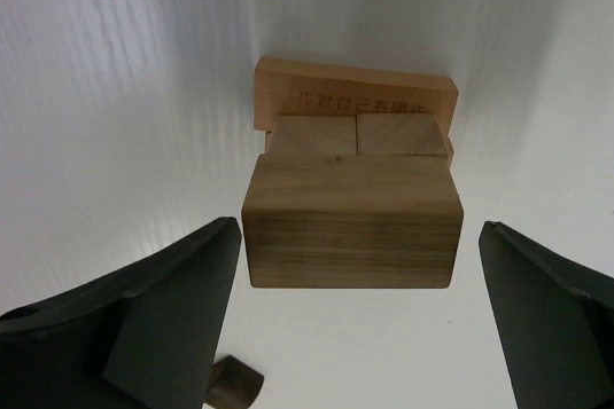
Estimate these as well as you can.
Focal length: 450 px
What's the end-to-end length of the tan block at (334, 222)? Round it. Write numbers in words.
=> Six centimetres.
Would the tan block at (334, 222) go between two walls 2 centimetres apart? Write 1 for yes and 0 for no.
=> 0
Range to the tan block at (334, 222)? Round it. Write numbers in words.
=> Twelve centimetres.
